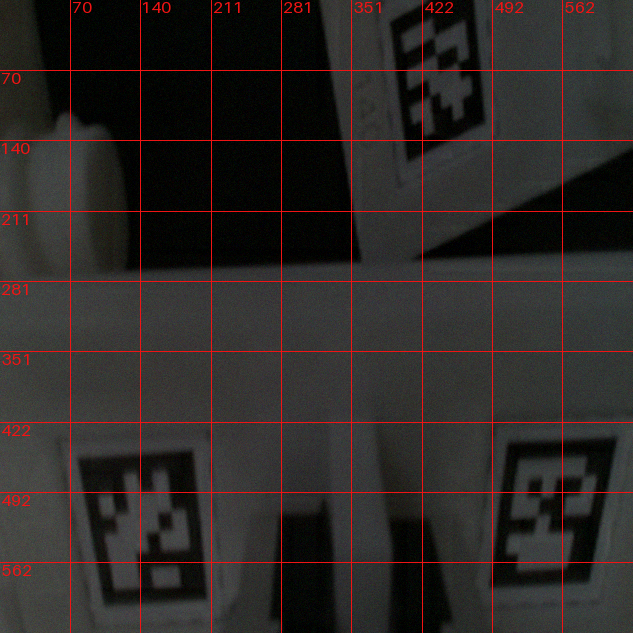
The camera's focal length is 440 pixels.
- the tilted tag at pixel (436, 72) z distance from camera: 110 mm
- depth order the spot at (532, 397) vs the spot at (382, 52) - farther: The spot at (382, 52)
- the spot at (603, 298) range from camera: 73 mm
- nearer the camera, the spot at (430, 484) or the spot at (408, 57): The spot at (430, 484)
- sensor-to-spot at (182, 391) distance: 75 mm
